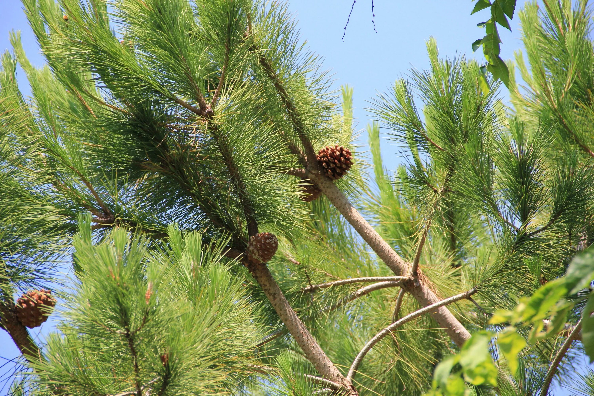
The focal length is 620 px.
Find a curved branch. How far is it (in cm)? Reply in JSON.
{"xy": [400, 324], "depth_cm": 144.4}
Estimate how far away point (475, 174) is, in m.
1.33
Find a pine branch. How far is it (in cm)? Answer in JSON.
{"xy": [358, 218], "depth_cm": 158.4}
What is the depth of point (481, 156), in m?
1.32
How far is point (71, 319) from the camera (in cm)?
96.6
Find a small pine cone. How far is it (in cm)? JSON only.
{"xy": [34, 307], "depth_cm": 117.4}
